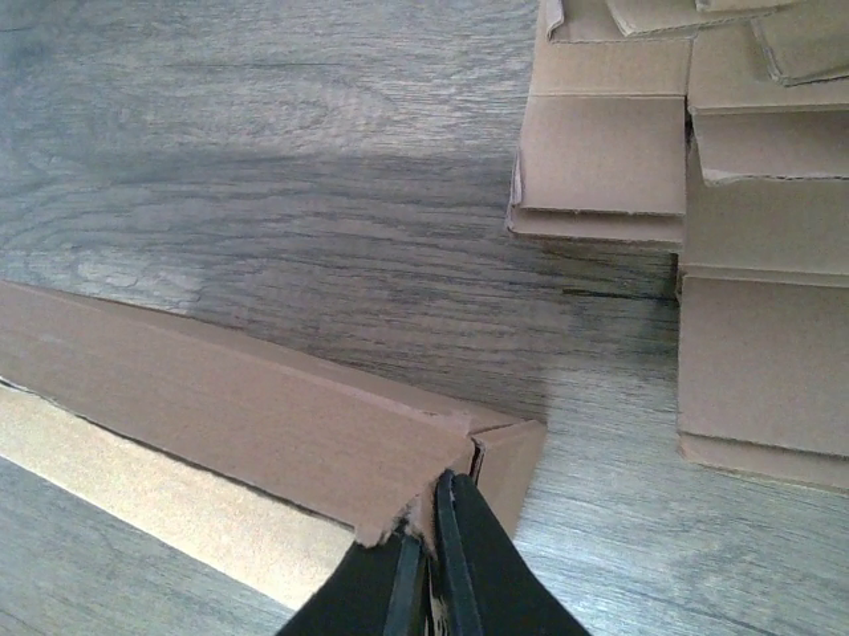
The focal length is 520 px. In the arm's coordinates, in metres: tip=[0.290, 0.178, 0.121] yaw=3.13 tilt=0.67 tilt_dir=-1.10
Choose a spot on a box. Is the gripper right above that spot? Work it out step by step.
Box: at (764, 345)
Going straight down, the gripper lands at: (430, 504)
Error right in the image ≈ 0.076 m
Error up in the image ≈ 0.035 m
Image right, in the arm's axes = (cos(yaw), sin(yaw)) = (cos(3.13), sin(3.13)) = (-1.000, 0.012)
Image up, in the arm's axes = (-sin(yaw), cos(yaw)) = (-0.012, -1.000)
Move = error right × image right + error up × image up = 0.076 × (-1.000, 0.012) + 0.035 × (-0.012, -1.000) = (-0.076, -0.034) m
New position = tip + move = (0.290, 0.178) + (-0.076, -0.034) = (0.214, 0.144) m
Distance to move = √((-0.076)² + (-0.034)²) = 0.083 m
Lined up (within 0.02 m)? 0.083 ≥ 0.02, so no
